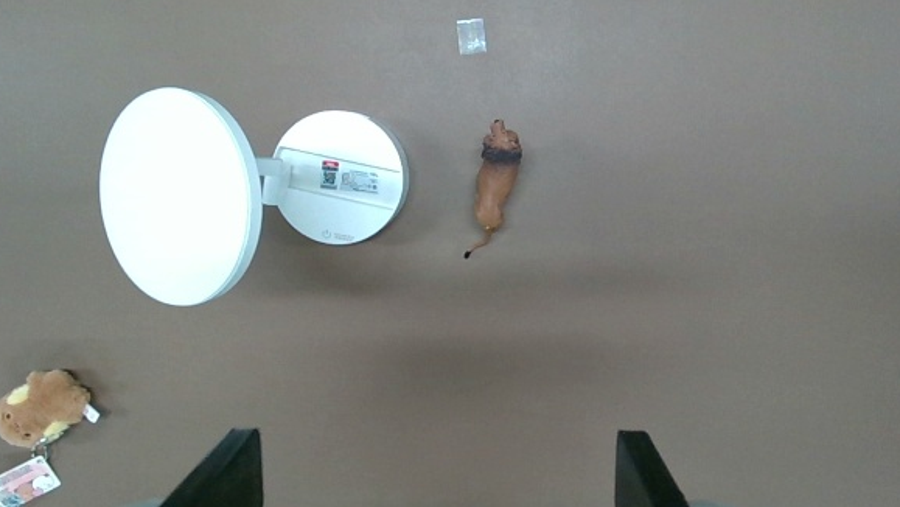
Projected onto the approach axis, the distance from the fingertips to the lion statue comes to 34.3 cm.
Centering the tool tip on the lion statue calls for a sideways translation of 2.4 cm to the right.
